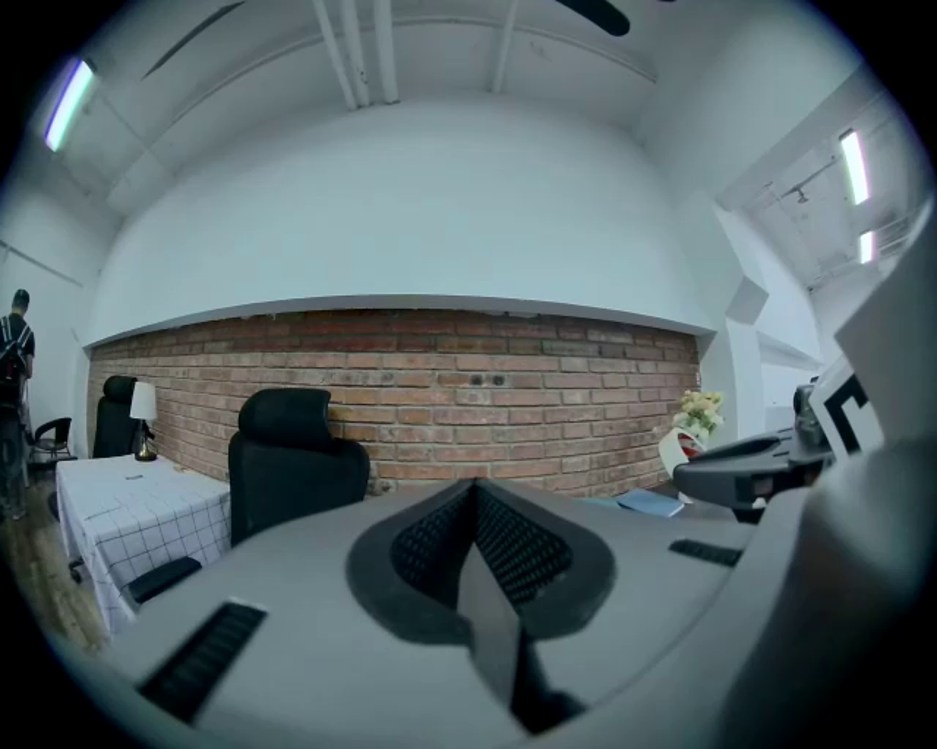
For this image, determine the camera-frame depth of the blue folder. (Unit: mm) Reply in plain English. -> 580 mm.
